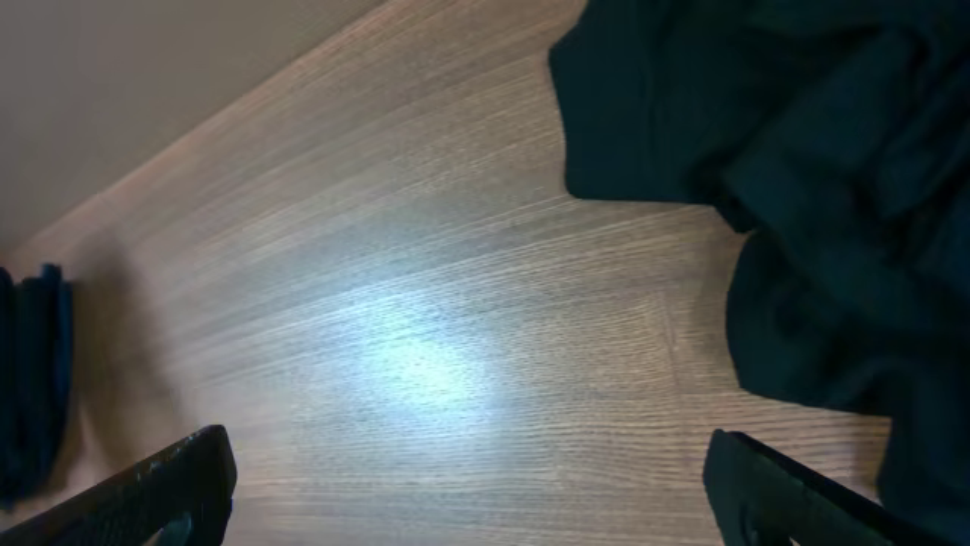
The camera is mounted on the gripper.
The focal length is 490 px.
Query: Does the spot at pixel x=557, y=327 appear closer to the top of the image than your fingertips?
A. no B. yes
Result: B
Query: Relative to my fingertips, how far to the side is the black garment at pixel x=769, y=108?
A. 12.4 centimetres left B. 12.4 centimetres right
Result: B
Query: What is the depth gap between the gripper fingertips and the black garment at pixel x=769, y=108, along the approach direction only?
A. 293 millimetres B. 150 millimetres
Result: B
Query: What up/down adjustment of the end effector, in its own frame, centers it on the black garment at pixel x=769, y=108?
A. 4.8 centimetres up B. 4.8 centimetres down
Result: A
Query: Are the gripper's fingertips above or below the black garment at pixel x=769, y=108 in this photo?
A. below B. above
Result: A
